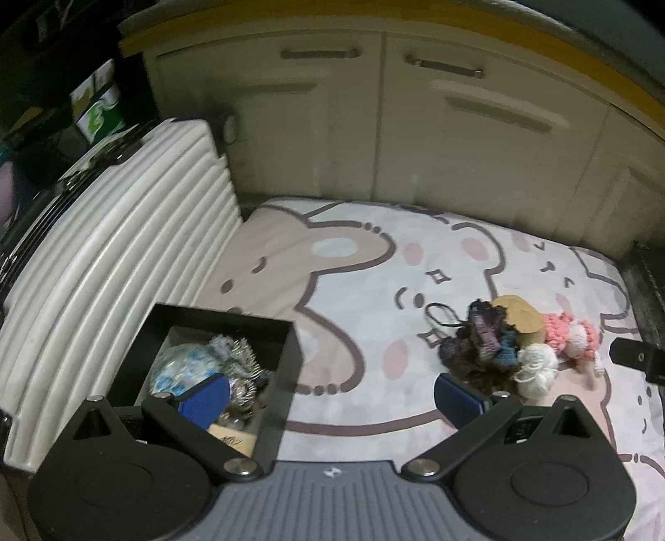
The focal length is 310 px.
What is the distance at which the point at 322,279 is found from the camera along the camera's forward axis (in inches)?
16.17

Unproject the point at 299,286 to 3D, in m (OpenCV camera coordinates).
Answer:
(-0.042, -0.025, 0.405)

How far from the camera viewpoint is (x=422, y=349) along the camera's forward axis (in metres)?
0.345

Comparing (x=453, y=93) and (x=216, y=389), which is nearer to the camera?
(x=216, y=389)

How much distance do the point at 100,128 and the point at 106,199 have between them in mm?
271

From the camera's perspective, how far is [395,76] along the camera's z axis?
0.327 m

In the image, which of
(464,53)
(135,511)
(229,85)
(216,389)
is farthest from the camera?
(229,85)

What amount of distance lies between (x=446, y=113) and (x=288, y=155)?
25.4 cm

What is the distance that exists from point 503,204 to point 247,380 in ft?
1.555

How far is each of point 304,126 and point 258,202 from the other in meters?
0.173

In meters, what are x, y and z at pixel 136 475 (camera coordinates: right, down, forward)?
(-0.042, 0.037, 0.050)

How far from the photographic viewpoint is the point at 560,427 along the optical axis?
0.071m

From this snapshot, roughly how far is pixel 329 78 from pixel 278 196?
23.8cm

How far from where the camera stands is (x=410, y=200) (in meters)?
0.495

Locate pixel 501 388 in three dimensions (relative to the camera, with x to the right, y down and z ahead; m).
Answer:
(0.187, 0.091, 0.300)

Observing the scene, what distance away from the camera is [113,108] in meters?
0.358

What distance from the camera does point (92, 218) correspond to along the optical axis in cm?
22.5

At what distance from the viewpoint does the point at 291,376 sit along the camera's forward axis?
0.301 m

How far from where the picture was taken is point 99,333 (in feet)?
0.780

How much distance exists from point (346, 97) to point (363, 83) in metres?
0.034

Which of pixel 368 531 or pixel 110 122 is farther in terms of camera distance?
pixel 110 122

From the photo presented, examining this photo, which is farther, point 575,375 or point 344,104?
point 344,104

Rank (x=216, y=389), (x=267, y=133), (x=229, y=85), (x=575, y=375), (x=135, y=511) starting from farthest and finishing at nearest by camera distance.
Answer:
(x=267, y=133) > (x=229, y=85) > (x=575, y=375) > (x=216, y=389) > (x=135, y=511)
